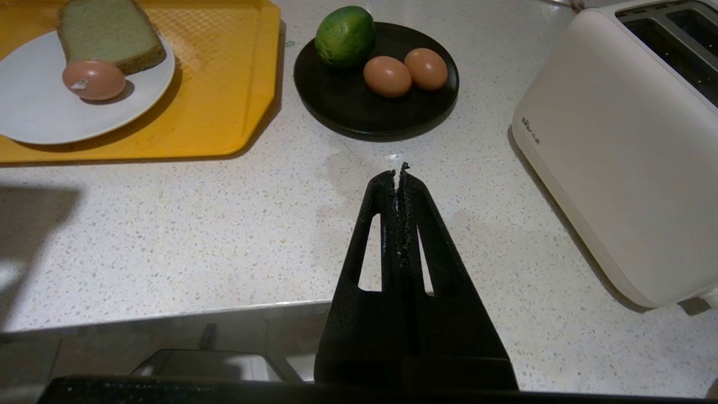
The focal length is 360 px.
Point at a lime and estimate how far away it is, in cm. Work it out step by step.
Location: (345, 38)
Edges: (316, 47), (374, 27)
Size in the image = √((374 - 316)² + (47 - 27)²) = 61 px
True size ≈ 7.4 cm
Depth = focal length × true size / size in the image = 360 × 7.4 / 61 = 43.7 cm
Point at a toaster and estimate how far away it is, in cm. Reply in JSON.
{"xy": [614, 128], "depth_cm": 28.2}
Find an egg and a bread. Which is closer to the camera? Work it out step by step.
Egg: pixel (93, 77), depth ≈ 38.5 cm
Bread: pixel (105, 31), depth ≈ 43.2 cm
Comparison: 38.5 < 43.2
Closer: egg
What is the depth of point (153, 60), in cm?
43.5
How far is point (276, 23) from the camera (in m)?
0.466
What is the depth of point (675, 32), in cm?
28.0
